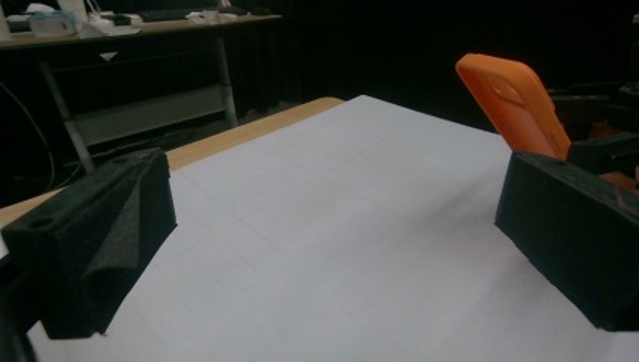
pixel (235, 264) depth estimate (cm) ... 30
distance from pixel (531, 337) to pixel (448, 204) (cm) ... 16
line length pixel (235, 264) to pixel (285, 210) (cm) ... 9
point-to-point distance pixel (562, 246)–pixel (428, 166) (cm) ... 39
